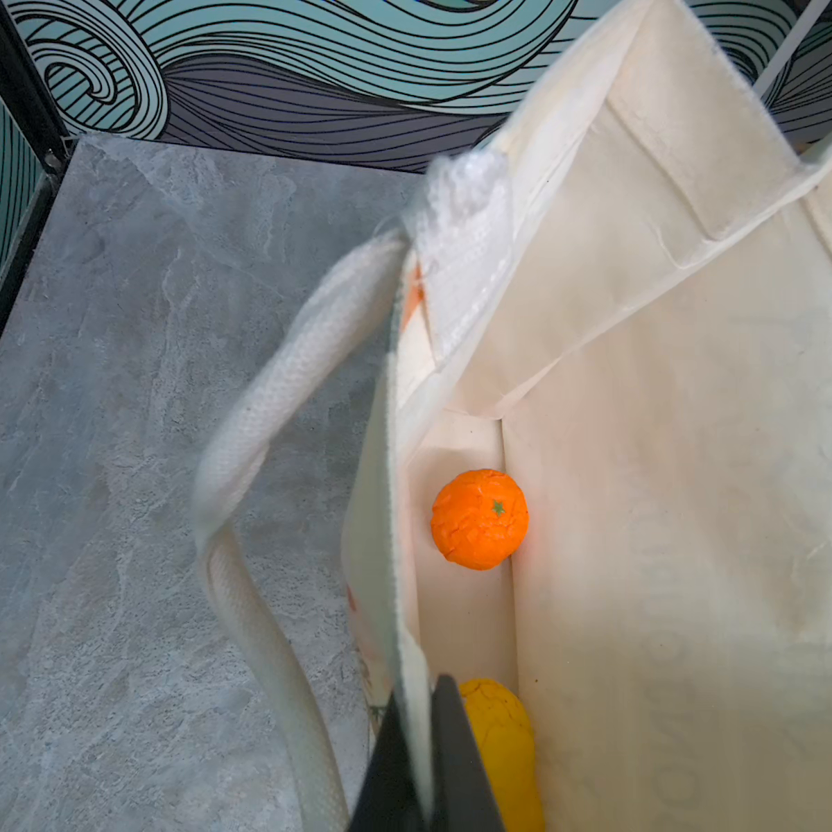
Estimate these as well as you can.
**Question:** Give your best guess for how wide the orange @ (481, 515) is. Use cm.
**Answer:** Maybe 7.1cm.

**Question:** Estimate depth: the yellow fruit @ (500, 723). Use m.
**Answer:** The yellow fruit @ (500, 723) sits about 0.289m away.

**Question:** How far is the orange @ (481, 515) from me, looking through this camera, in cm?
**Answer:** Roughly 32.1cm from the viewpoint.

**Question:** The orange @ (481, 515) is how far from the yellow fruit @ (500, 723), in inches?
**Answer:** That's roughly 4.7in.

